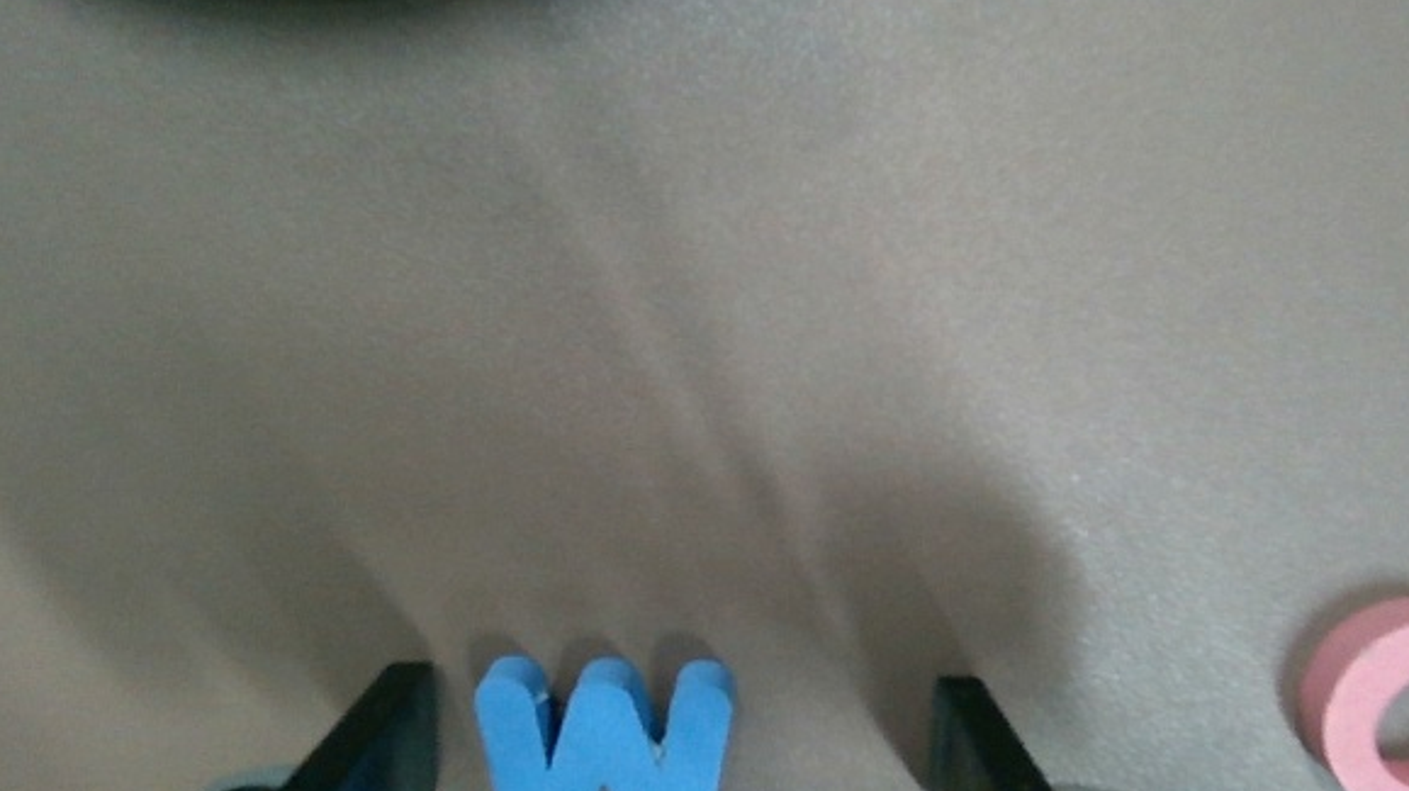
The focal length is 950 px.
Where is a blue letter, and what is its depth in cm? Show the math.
Location: (665, 782)
Edges: (489, 766), (718, 769)
Apparent size = √((718 − 489)² + (769 − 766)²) = 229 px
Real size ≈ 3.5 cm
Depth = focal length × real size / apparent size = 950 × 3.5 / 229 = 14.5 cm
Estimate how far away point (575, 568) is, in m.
0.14
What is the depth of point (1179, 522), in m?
0.14
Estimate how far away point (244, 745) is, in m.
0.15
